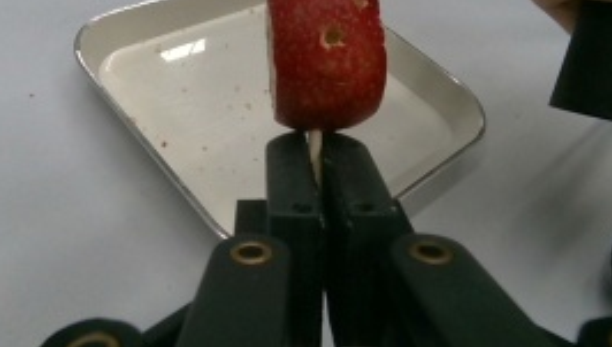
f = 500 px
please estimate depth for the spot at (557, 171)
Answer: 256 millimeters
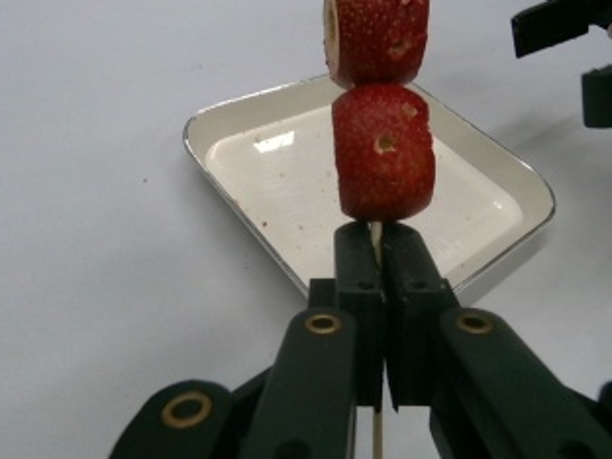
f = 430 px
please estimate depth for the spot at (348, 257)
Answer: 84 millimeters
